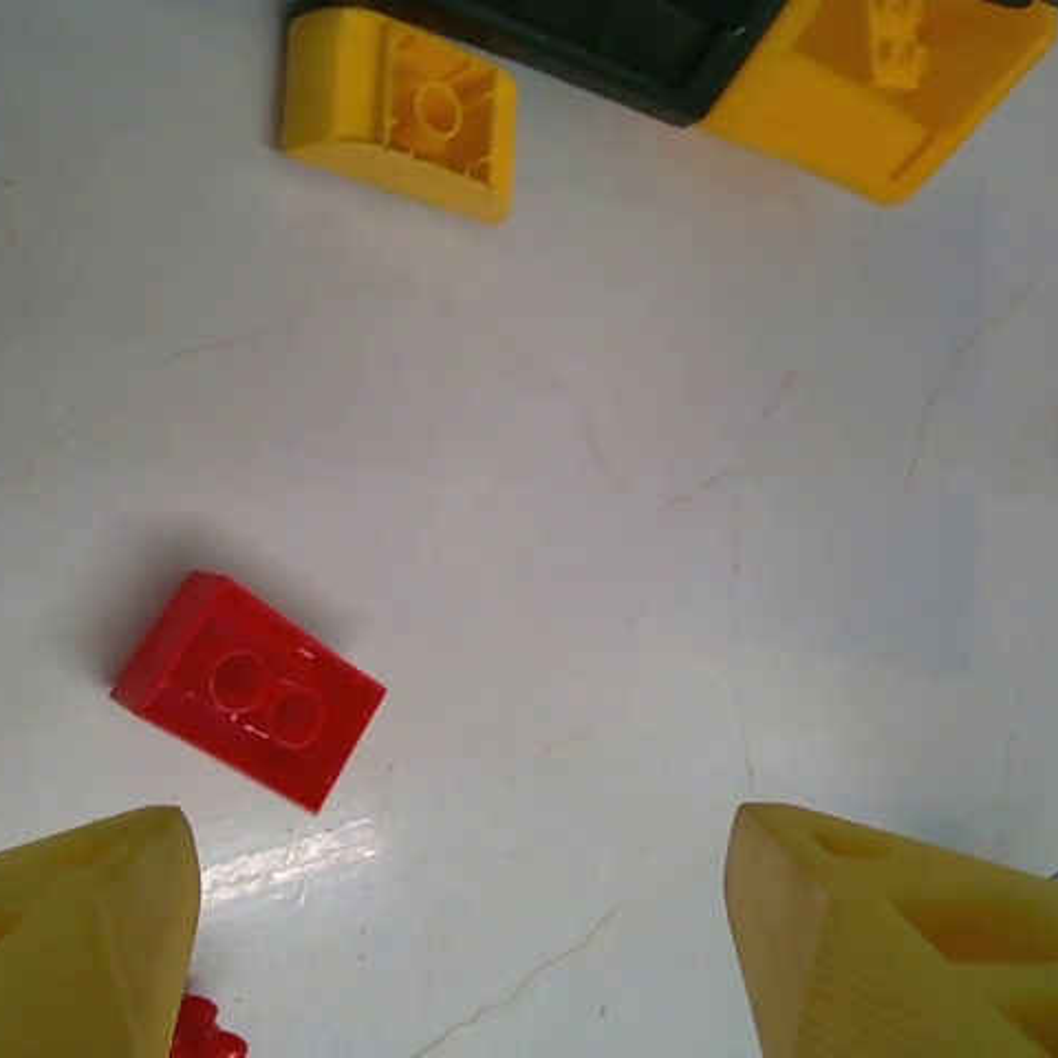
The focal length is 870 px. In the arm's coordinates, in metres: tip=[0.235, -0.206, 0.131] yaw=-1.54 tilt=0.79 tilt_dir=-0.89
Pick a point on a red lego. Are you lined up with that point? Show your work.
Red lego: at (247, 686)
Going straight down, the gripper lands at: (158, 713)
Offset right in the picture ≈ 0.019 m
Offset up in the picture ≈ 0.002 m
Picture right, in the arm's axes = (cos(yaw), sin(yaw)) = (cos(-1.54), sin(-1.54)) = (0.031, -1.000)
Picture up, in the arm's axes = (-sin(yaw), cos(yaw)) = (1.000, 0.031)
Move = offset right * picture right + offset up * picture up = 0.019 * (0.031, -1.000) + 0.002 * (1.000, 0.031) = (0.003, -0.019) m
New position = tip + move = (0.235, -0.206) + (0.003, -0.019) = (0.238, -0.225) m
Length of the move = sqrt(0.003^2 + (-0.019)^2) = 0.019 m
Lined up (within 0.02 m)? 0.019 < 0.02, so yes
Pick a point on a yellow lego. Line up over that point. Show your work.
Yellow lego: at (404, 111)
Going straight down, the gripper lands at: (158, 713)
Offset right in the picture ≈ 0.058 m
Offset up in the picture ≈ 0.131 m
Picture right, in the arm's axes = (cos(yaw), sin(yaw)) = (cos(-1.54), sin(-1.54)) = (0.031, -1.000)
Picture up, in the arm's axes = (-sin(yaw), cos(yaw)) = (1.000, 0.031)
Move = offset right * picture right + offset up * picture up = 0.058 * (0.031, -1.000) + 0.131 * (1.000, 0.031) = (0.133, -0.054) m
New position = tip + move = (0.235, -0.206) + (0.133, -0.054) = (0.368, -0.260) m
Length of the move = sqrt(0.133^2 + (-0.054)^2) = 0.144 m
Lined up before the move (within 0.02 m)? 0.144 >= 0.02, so no
